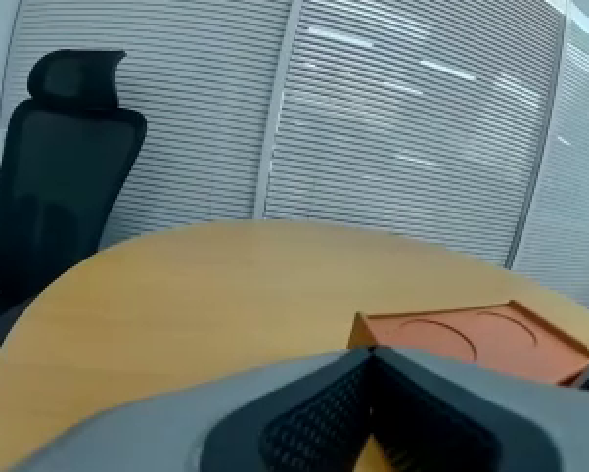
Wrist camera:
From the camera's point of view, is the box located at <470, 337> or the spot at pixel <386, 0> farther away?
spot at pixel <386, 0>
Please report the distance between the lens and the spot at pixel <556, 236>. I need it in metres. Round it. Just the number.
1.08
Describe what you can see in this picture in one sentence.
A gripper reaches over a rounded wooden table with an orange-brown tray-like object on it, with a black office chair at the left and glass panels with blinds behind.
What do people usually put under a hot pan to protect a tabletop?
A trivet or heatproof mat
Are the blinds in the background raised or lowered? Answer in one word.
Lowered
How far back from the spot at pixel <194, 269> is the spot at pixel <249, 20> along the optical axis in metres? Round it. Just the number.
0.33
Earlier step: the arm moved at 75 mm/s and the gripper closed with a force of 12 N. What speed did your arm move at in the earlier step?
75 mm/s
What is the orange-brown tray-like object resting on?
The wooden table
